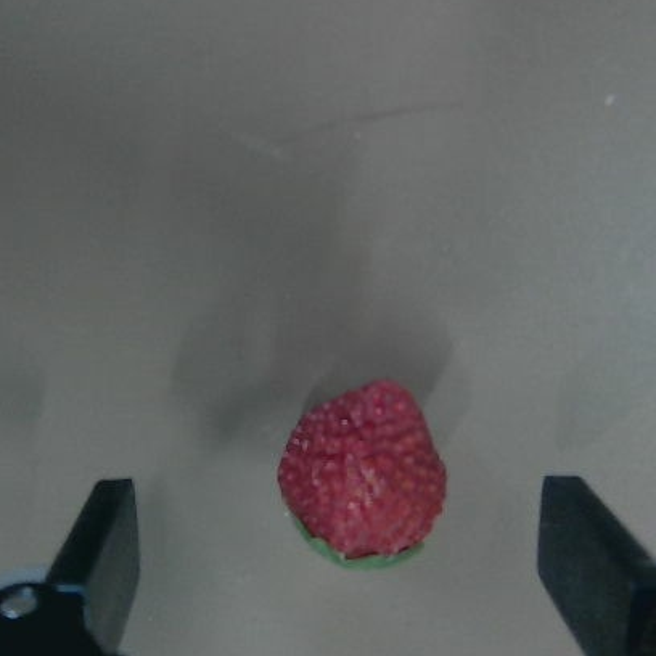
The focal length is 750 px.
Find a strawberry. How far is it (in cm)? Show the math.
Pixel: (360, 473)
Edge pixels: (328, 401), (396, 553)
Apparent size = √((396 − 328)² + (553 − 401)²) = 167 px
True size ≈ 3.2 cm
Distance = focal length × true size ÷ apparent size = 750 × 3.2 ÷ 167 = 14.4 cm
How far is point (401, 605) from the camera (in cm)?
19.6
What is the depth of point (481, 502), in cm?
17.7
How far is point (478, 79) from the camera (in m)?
0.125
